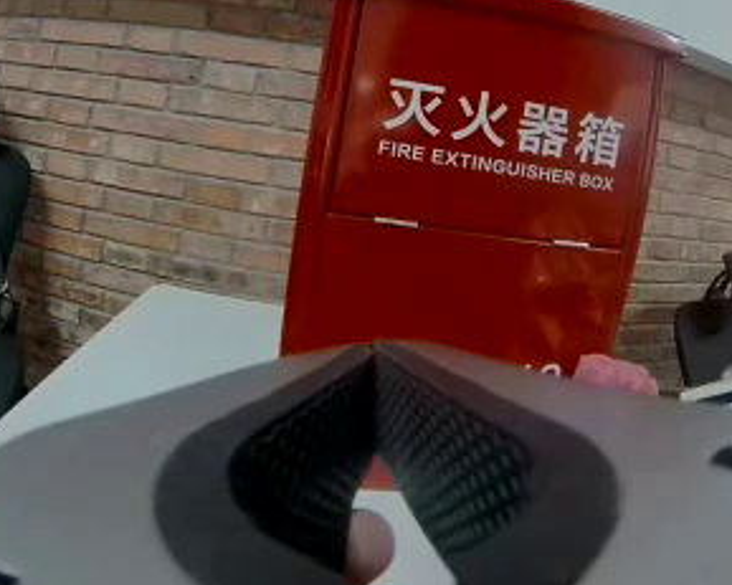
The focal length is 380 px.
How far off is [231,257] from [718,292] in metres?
1.15

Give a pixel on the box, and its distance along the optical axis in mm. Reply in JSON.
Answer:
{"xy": [490, 186], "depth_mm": 310}

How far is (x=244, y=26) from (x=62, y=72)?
0.44 m

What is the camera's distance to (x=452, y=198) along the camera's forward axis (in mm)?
314

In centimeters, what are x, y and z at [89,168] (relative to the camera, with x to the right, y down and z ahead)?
(-60.0, -22.5, 69.6)

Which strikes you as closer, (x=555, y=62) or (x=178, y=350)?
(x=555, y=62)

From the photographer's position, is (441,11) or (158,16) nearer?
(441,11)

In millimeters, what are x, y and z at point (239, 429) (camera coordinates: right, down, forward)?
(-24, 28, 77)

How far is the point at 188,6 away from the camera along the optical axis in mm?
573

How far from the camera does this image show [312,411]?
93 mm

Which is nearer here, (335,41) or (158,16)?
(335,41)

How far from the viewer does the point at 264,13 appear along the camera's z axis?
0.59 metres

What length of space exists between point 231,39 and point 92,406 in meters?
0.67

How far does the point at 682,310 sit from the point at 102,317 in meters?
1.27

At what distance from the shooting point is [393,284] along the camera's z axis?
34.4 centimetres

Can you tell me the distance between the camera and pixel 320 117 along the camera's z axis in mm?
287

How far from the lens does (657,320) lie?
0.94 metres

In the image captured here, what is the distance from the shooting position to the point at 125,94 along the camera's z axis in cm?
63.9
